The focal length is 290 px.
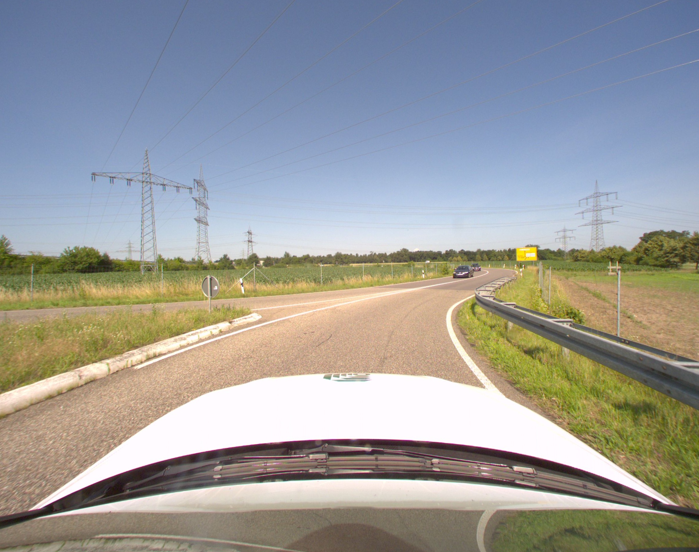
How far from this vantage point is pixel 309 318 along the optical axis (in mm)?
8585

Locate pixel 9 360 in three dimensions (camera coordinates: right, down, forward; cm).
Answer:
(-471, 116, 390)

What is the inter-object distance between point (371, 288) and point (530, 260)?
5078cm

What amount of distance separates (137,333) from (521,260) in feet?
216

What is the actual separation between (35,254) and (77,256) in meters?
8.15

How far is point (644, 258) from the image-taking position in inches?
2930

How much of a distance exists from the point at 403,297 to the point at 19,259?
333 feet

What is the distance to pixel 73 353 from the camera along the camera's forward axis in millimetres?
4166

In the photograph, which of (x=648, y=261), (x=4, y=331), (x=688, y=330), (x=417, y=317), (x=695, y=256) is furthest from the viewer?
(x=648, y=261)

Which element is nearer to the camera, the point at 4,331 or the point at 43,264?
the point at 4,331

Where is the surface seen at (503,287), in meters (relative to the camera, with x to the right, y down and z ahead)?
(7.91, 0.59, 14.96)

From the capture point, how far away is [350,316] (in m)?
8.89

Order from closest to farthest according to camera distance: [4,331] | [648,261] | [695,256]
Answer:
[4,331] < [695,256] < [648,261]

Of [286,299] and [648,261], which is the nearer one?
[286,299]

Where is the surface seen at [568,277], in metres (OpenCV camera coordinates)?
(33.55, 0.13, 44.94)

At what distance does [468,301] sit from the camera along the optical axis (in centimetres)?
1120

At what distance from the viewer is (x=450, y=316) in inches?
355

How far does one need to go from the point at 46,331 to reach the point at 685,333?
17.8 m

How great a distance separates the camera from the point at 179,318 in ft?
21.3

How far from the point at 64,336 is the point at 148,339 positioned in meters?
1.20

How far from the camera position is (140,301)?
1320cm

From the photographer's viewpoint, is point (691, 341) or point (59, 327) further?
point (691, 341)

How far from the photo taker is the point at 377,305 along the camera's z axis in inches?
452
